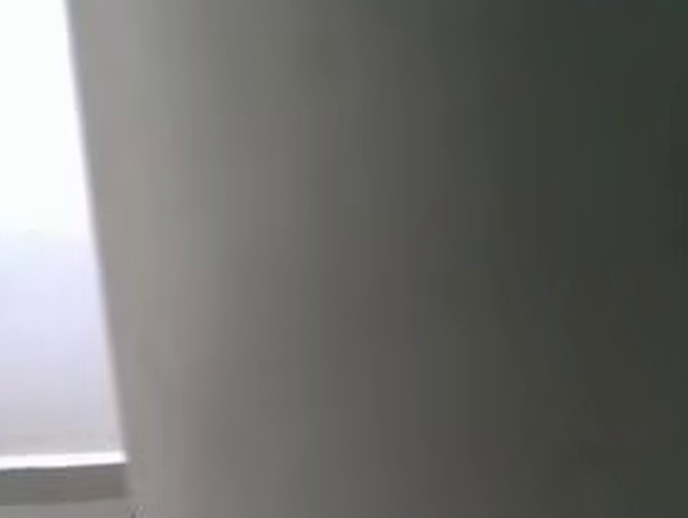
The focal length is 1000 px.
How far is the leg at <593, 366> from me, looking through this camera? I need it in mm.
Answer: The leg at <593, 366> sits about 53 millimeters away.
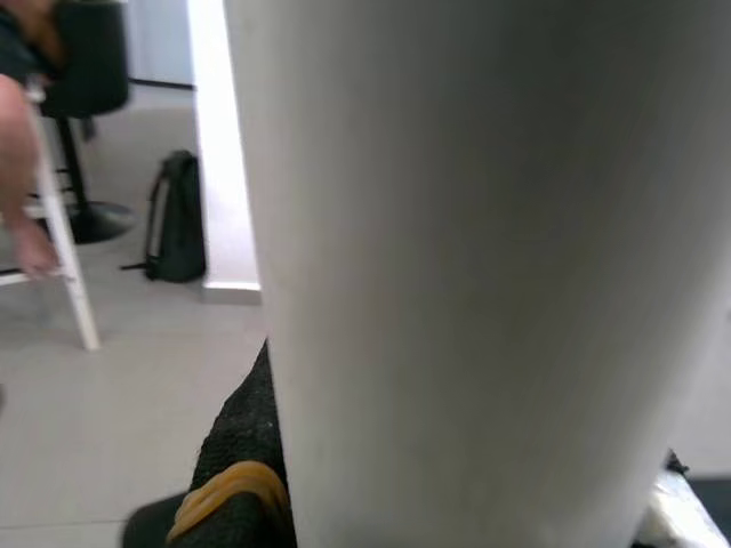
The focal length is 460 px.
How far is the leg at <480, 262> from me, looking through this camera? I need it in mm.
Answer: The leg at <480, 262> sits about 52 millimeters away.
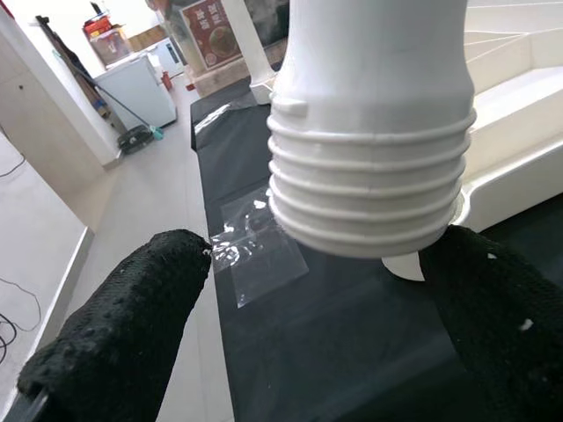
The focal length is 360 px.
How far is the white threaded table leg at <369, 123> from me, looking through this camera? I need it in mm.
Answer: The white threaded table leg at <369, 123> sits about 63 millimeters away.
